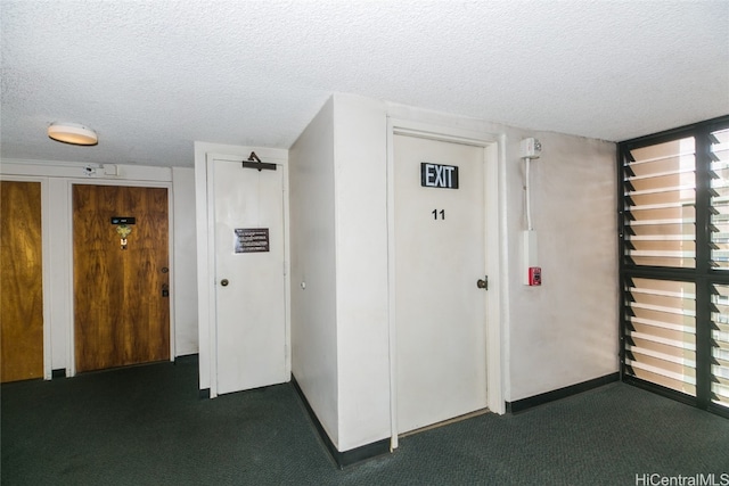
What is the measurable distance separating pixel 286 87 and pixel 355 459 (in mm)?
2379

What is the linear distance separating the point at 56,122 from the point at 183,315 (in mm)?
2446

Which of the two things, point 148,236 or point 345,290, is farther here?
point 148,236

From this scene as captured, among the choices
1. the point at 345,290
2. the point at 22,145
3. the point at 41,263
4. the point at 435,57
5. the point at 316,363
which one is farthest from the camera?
the point at 41,263

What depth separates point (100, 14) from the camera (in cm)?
126

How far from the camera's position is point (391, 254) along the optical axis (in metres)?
2.17

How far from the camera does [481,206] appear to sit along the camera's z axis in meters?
2.66

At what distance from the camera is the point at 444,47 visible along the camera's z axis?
152 cm

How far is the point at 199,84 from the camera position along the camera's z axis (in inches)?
73.0

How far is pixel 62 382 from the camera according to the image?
342 centimetres

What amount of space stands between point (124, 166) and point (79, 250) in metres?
1.10

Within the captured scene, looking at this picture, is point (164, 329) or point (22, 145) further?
point (164, 329)

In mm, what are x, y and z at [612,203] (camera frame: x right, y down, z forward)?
(2487, -400, 3176)

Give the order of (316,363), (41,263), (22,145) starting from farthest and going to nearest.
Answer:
1. (41,263)
2. (22,145)
3. (316,363)

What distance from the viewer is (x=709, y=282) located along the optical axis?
8.58 feet

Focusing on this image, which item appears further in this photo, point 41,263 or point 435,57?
point 41,263

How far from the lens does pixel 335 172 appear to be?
2.00m

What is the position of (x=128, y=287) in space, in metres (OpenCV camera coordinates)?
(-2.84, 0.53, 3.80)

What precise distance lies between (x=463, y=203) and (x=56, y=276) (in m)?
4.41

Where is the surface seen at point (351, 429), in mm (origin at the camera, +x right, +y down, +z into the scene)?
(-84, 1202, 2035)

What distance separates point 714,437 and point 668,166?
220cm

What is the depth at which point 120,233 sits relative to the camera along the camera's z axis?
3.80 meters

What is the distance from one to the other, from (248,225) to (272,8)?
222 centimetres
